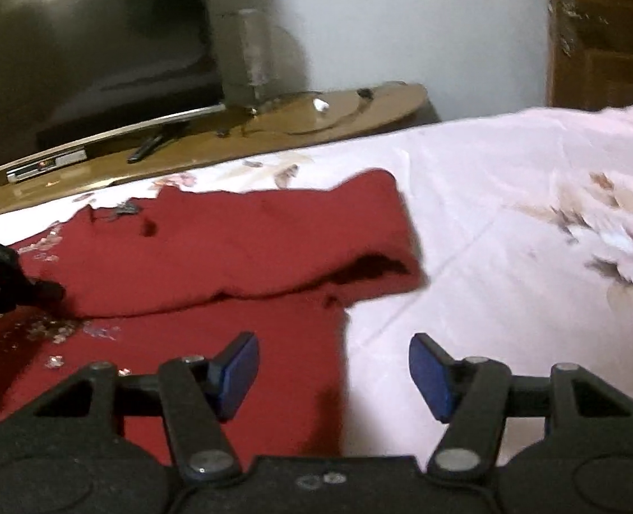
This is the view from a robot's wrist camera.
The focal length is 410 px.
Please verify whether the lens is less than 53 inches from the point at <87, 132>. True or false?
True
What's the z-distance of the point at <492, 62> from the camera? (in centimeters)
Approximately 112.8 centimeters
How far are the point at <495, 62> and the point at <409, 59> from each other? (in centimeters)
Approximately 28.6 centimeters
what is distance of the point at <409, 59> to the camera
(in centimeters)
Approximately 111.7 centimeters
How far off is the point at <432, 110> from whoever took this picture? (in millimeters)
Approximately 1204 millimeters
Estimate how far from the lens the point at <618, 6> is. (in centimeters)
Approximately 88.0 centimeters
